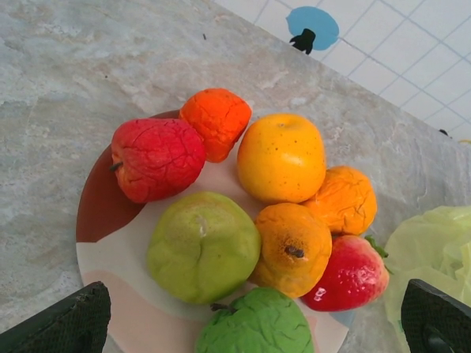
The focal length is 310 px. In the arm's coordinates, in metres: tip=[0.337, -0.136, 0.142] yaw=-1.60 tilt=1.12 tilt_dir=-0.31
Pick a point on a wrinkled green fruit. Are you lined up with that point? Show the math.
Wrinkled green fruit: at (257, 339)
Where the gripper would land if lowered vertically: (148, 342)
Offset right in the image ≈ 0.044 m
Offset up in the image ≈ -0.002 m
Image right, in the arm's axes = (cos(yaw), sin(yaw)) = (cos(-1.60), sin(-1.60)) = (-0.029, -1.000)
Image up, in the arm's axes = (-sin(yaw), cos(yaw)) = (1.000, -0.029)
Move = offset right · image right + offset up · image up = 0.044 · (-0.029, -1.000) + (-0.002) · (1.000, -0.029) = (-0.003, -0.044) m
Goal = tip + move = (0.337, -0.136) + (-0.003, -0.044) = (0.334, -0.180) m
Distance to move = √((-0.003)² + (-0.044)²) = 0.044 m
Lined up (within 0.02 m)? 0.044 ≥ 0.02, so no
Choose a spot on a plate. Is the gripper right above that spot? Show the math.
Plate: at (153, 327)
Where the gripper would land if lowered vertically: (148, 342)
Offset right in the image ≈ 0.002 m
Offset up in the image ≈ 0.009 m
Image right, in the arm's axes = (cos(yaw), sin(yaw)) = (cos(-1.60), sin(-1.60)) = (-0.029, -1.000)
Image up, in the arm's axes = (-sin(yaw), cos(yaw)) = (1.000, -0.029)
Move = offset right · image right + offset up · image up = 0.002 · (-0.029, -1.000) + 0.009 · (1.000, -0.029) = (0.009, -0.002) m
Goal = tip + move = (0.337, -0.136) + (0.009, -0.002) = (0.346, -0.138) m
Distance to move = √(0.009² + (-0.002)²) = 0.009 m
Lined up (within 0.02 m)? 0.009 < 0.02, so yes
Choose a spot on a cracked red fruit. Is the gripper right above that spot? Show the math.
Cracked red fruit: at (159, 154)
Where the gripper would land if lowered vertically: (148, 342)
Offset right in the image ≈ -0.025 m (as if seen from straight overhead; perspective puts the point's pixel right of the landing spot)
Offset up in the image ≈ 0.102 m
Image right, in the arm's axes = (cos(yaw), sin(yaw)) = (cos(-1.60), sin(-1.60)) = (-0.029, -1.000)
Image up, in the arm's axes = (-sin(yaw), cos(yaw)) = (1.000, -0.029)
Move = offset right · image right + offset up · image up = -0.025 · (-0.029, -1.000) + 0.102 · (1.000, -0.029) = (0.103, 0.022) m
Goal = tip + move = (0.337, -0.136) + (0.103, 0.022) = (0.440, -0.114) m
Distance to move = √(0.103² + 0.022²) = 0.105 m
Lined up (within 0.02 m)? 0.105 ≥ 0.02, so no
